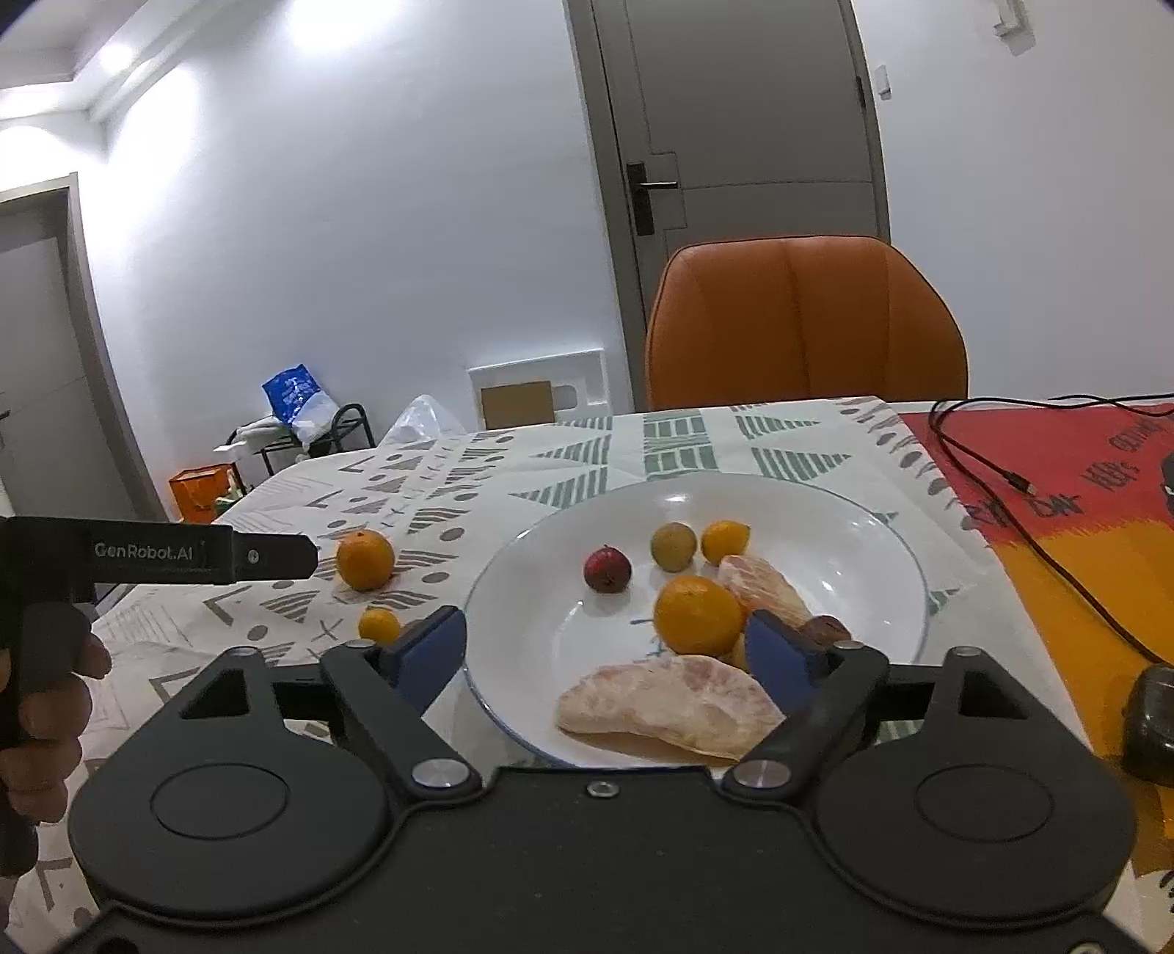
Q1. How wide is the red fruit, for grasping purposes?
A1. 0.026m

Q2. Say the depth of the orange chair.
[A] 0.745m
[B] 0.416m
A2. [A] 0.745m

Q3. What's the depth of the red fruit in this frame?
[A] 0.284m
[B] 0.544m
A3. [A] 0.284m

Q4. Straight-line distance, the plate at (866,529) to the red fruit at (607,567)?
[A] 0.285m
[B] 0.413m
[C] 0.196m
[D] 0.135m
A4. [D] 0.135m

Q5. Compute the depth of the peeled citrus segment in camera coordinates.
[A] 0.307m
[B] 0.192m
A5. [B] 0.192m

